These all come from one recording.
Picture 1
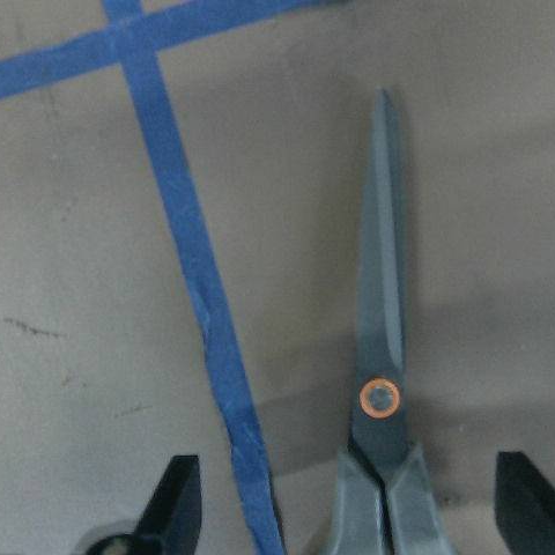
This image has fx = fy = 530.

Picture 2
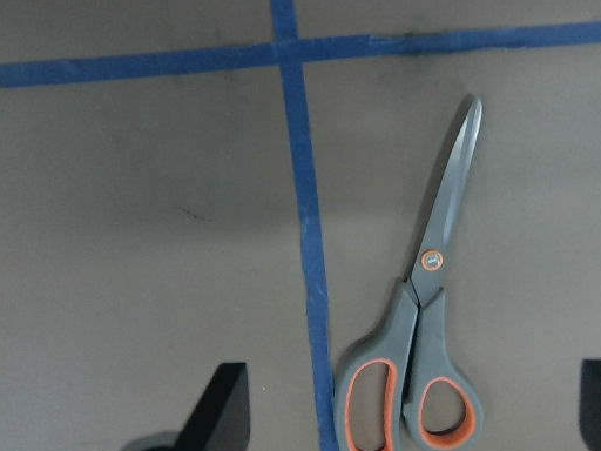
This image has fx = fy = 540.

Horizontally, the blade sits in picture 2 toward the right.
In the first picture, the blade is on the right.
